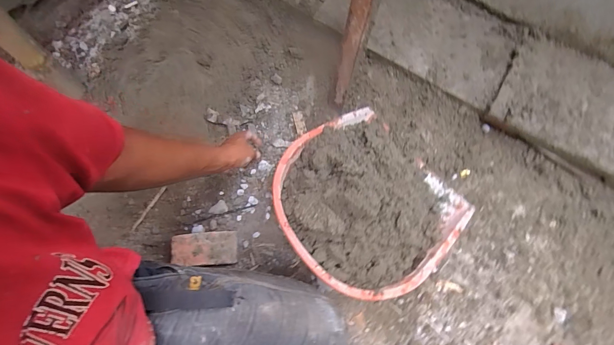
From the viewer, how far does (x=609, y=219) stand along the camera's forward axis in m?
0.80

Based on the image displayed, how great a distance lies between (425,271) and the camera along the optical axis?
2.291 ft

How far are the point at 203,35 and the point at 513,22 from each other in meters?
0.92

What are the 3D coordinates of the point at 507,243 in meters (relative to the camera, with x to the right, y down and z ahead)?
(0.480, 0.170, 0.780)

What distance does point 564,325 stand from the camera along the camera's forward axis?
71.9 centimetres

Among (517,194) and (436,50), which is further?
(436,50)

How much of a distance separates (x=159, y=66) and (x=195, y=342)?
796 millimetres

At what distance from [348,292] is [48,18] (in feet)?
3.80

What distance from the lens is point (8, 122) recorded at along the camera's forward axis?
220 mm

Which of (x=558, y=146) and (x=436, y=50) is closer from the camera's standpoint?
(x=558, y=146)

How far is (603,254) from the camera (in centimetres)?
77.5

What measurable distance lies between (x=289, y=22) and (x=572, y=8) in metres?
0.76

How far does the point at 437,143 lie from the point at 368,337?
0.52 meters

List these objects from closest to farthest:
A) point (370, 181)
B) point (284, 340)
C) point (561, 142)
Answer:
point (284, 340) → point (370, 181) → point (561, 142)

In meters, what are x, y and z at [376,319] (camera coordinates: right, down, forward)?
(0.160, 0.341, 0.751)

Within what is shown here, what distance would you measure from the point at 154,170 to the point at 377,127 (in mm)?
567

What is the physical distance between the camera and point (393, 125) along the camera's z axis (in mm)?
888

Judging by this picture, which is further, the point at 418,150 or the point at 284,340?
the point at 418,150

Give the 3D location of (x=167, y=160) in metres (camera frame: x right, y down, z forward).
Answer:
(-0.220, -0.019, 0.515)

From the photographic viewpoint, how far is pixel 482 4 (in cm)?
96.5

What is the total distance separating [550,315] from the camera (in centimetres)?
72.4

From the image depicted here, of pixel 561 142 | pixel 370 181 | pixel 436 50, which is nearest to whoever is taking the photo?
pixel 370 181

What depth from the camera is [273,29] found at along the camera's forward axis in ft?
3.27
